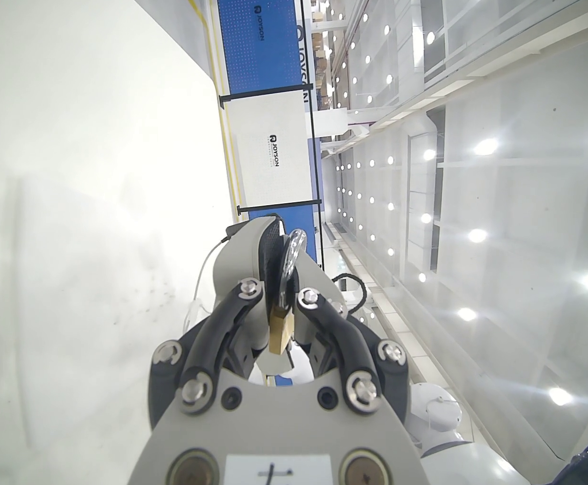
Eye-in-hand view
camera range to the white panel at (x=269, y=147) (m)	2.70
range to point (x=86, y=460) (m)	0.17
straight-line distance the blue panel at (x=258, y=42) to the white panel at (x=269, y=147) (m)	1.06
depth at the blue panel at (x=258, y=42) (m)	2.27
